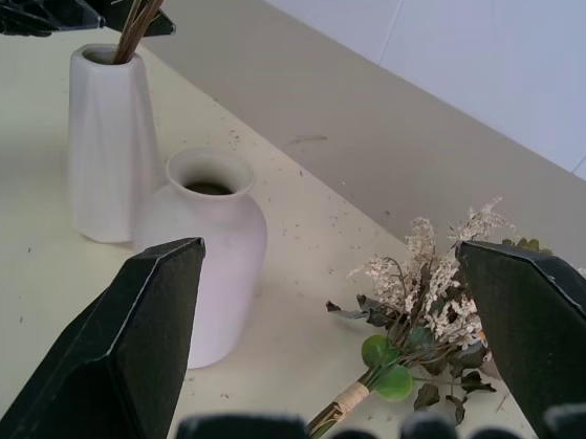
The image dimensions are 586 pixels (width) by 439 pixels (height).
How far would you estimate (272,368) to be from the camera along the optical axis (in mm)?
294

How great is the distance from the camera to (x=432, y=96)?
757 mm

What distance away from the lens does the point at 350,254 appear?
39.9cm

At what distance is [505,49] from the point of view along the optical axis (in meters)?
0.639

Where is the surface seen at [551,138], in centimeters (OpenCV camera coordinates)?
(41.4, -12.9, 64.3)

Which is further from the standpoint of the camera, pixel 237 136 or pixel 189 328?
pixel 237 136

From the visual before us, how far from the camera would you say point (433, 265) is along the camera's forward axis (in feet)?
1.001

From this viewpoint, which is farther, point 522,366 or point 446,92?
point 446,92

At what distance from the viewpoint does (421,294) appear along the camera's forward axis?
29.5 cm

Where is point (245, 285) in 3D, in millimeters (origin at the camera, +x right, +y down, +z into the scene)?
(-27, 39, 243)

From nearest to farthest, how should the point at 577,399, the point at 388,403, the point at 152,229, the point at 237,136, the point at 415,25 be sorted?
1. the point at 577,399
2. the point at 152,229
3. the point at 388,403
4. the point at 237,136
5. the point at 415,25

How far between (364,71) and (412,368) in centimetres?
62.5

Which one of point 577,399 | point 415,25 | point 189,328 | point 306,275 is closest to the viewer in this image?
point 577,399

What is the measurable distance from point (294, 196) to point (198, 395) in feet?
0.766

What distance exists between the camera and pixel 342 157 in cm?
52.4

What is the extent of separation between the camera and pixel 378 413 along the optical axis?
287 millimetres

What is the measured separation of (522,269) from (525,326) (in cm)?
1.0

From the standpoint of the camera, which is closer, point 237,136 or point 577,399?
point 577,399

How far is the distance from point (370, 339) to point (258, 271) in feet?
0.332

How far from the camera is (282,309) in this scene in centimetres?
33.2

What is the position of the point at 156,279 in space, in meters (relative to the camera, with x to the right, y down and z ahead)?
(-0.024, 0.010, 0.073)

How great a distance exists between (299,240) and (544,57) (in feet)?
1.661

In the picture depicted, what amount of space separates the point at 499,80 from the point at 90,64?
63.4 cm
